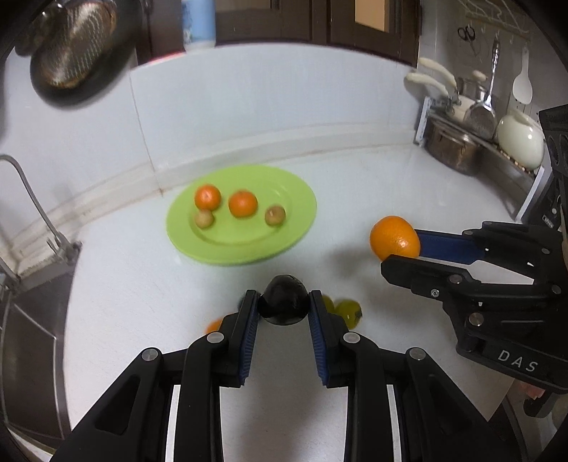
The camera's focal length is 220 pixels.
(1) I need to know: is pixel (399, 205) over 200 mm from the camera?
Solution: yes
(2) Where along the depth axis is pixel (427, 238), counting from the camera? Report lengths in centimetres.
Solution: approx. 12.4 cm
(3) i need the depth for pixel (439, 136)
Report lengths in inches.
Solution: approx. 17.9 in
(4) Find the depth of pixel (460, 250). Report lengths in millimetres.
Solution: approx. 110 mm
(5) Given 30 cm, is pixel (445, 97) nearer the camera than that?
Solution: no
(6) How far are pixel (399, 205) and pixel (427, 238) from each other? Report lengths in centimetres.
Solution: approx. 24.2 cm
